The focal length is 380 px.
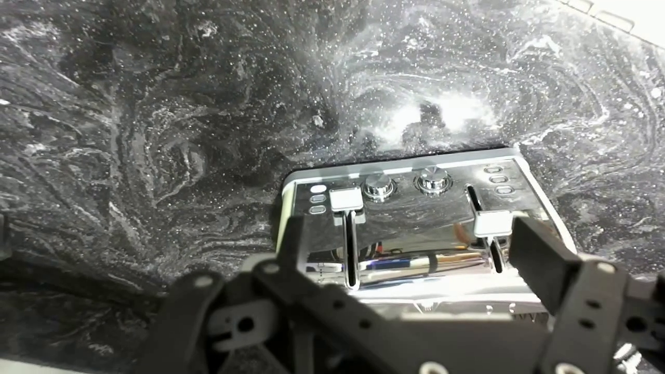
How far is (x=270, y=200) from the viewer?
0.468 metres

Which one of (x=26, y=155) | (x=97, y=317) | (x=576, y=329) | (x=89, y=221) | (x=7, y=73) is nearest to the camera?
(x=576, y=329)

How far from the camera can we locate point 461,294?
0.318 m

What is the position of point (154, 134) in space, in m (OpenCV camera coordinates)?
(-0.198, -0.059, 0.416)

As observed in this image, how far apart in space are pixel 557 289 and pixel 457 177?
0.280m

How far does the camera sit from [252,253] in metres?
0.522

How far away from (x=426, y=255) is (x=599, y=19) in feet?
0.895

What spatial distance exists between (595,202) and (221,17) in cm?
48.2

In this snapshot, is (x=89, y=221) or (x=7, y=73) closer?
(x=7, y=73)

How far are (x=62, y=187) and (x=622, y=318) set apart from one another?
543 millimetres

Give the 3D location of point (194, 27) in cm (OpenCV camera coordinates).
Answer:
(-13.1, -14.9, 35.2)

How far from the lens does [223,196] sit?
46.4 cm

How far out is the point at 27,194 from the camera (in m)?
0.466

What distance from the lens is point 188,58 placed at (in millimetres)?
368

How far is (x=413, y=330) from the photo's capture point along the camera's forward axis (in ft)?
0.283

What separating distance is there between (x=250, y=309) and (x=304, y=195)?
0.286 m

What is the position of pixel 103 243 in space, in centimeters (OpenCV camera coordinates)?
(-31.3, 7.4, 51.3)

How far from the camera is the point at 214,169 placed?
44.1 cm

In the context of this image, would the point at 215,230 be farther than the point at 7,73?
Yes

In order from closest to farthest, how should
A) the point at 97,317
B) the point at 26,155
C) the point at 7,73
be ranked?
1. the point at 7,73
2. the point at 26,155
3. the point at 97,317

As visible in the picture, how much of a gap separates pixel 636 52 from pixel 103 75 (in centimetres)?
52.4

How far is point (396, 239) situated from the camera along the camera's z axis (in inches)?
13.90

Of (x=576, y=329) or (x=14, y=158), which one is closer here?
(x=576, y=329)
